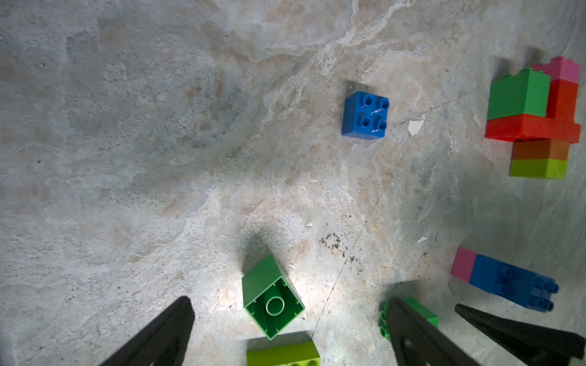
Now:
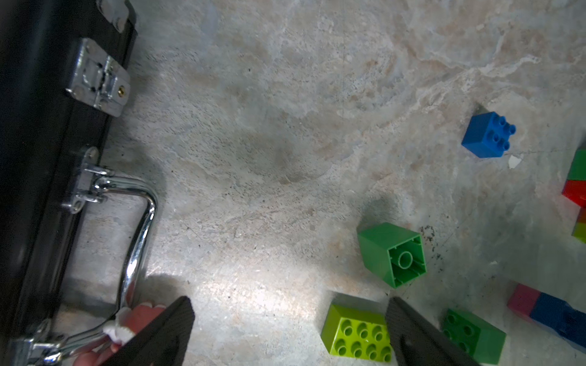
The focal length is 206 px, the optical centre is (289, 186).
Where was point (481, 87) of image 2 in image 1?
[347, 61]
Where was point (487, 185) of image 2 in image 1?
[389, 165]
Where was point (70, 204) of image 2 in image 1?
out of view
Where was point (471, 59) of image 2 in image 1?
[323, 35]
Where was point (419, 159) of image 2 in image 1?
[294, 170]
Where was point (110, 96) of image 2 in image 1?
out of view
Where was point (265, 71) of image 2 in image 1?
[59, 155]
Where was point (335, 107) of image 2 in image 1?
[166, 158]
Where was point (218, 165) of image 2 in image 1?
[47, 275]
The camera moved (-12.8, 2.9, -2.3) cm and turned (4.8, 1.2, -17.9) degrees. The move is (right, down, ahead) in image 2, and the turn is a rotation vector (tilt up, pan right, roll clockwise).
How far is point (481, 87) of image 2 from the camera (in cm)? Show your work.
In image 1: (347, 61)
Lens distortion: small, but non-square pixels can throw off triangulation
Depth ≈ 21.8 cm
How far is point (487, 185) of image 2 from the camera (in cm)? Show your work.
In image 1: (389, 165)
Lens distortion: small
Without the rotation = (389, 165) rotated by (-4.8, -1.2, 17.9) degrees = (383, 213)
Parallax in x = 383 − 487 = -104 px
Pixels from centre = 383 − 289 = 94 px
Depth = (focal length × move right − pixels from centre × move ahead) ÷ parallax = (206 × (-12.8) − 94 × (-2.3)) ÷ (-104) = (-2636.8 − (-216.2)) ÷ (-104) = -2420.6 ÷ (-104) = 23.3 cm
